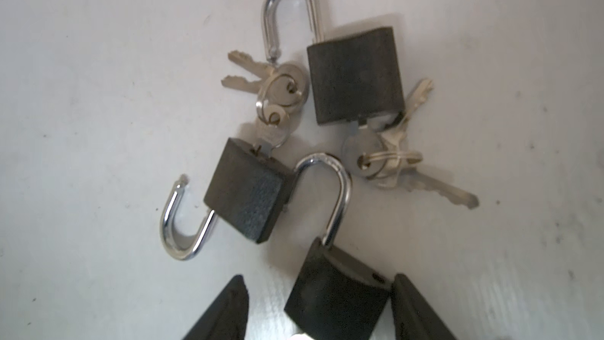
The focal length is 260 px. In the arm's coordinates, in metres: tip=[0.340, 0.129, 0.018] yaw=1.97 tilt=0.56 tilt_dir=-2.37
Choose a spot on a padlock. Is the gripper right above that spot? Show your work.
Padlock: at (340, 293)
Where the gripper would land: (317, 289)
Error right in the image ≈ 0.009 m
Error up in the image ≈ 0.001 m
Image right, in the arm's axes = (cos(yaw), sin(yaw)) = (cos(1.97), sin(1.97)) = (-0.389, 0.921)
Image up, in the arm's axes = (-sin(yaw), cos(yaw)) = (-0.921, -0.389)
Move = error right · image right + error up · image up = 0.009 · (-0.389, 0.921) + 0.001 · (-0.921, -0.389) = (-0.004, 0.008) m
Target = tip + move = (0.340, 0.129) + (-0.004, 0.008) = (0.336, 0.137) m
Distance to move = √((-0.004)² + 0.008²) = 0.009 m
Lined up (within 0.02 m)? 0.009 < 0.02, so yes
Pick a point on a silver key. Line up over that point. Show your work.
Silver key: at (271, 132)
Where the gripper would land: (317, 289)
Error right in the image ≈ -0.021 m
Error up in the image ≈ 0.056 m
Image right, in the arm's axes = (cos(yaw), sin(yaw)) = (cos(1.97), sin(1.97)) = (-0.389, 0.921)
Image up, in the arm's axes = (-sin(yaw), cos(yaw)) = (-0.921, -0.389)
Move = error right · image right + error up · image up = -0.021 · (-0.389, 0.921) + 0.056 · (-0.921, -0.389) = (-0.043, -0.041) m
Target = tip + move = (0.340, 0.129) + (-0.043, -0.041) = (0.297, 0.088) m
Distance to move = √((-0.043)² + (-0.041)²) = 0.059 m
Lined up to begin with (within 0.02 m)? 0.059 ≥ 0.02, so no
